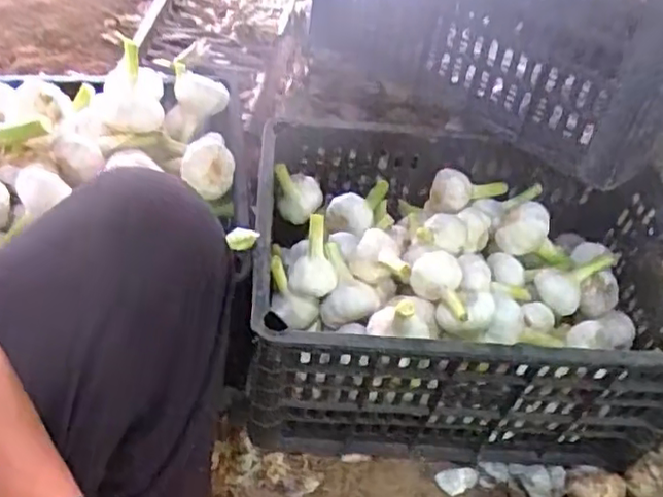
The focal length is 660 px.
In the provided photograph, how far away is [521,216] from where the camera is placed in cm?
72.7

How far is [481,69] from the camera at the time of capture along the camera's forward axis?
0.747 m

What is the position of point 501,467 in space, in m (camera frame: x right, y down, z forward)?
(0.186, 0.242, 0.726)

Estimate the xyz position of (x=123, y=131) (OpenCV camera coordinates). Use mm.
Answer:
(-223, -125, 693)

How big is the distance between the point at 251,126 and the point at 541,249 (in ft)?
1.182

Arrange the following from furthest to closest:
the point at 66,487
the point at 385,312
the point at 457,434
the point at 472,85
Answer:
1. the point at 472,85
2. the point at 457,434
3. the point at 385,312
4. the point at 66,487

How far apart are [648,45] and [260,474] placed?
545 mm

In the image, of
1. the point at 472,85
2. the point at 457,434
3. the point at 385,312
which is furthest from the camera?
the point at 472,85

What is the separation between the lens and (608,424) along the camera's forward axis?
66.4 cm

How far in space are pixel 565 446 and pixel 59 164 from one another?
60.7 cm

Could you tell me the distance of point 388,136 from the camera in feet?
2.444

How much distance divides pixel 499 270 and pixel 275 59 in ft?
1.413

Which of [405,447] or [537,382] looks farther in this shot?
[405,447]

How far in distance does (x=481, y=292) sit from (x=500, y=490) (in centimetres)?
22.7

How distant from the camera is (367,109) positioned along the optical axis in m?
0.923

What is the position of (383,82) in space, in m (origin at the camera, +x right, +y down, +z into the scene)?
(0.067, -0.219, 0.899)

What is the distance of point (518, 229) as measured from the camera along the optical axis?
725 mm

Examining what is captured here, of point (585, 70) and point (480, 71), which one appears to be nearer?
point (585, 70)

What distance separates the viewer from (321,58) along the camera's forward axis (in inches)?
36.82

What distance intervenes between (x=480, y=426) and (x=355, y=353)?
7.80 inches

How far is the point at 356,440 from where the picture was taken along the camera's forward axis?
0.696 m

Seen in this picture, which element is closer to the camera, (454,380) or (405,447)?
(454,380)

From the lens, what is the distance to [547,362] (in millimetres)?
574
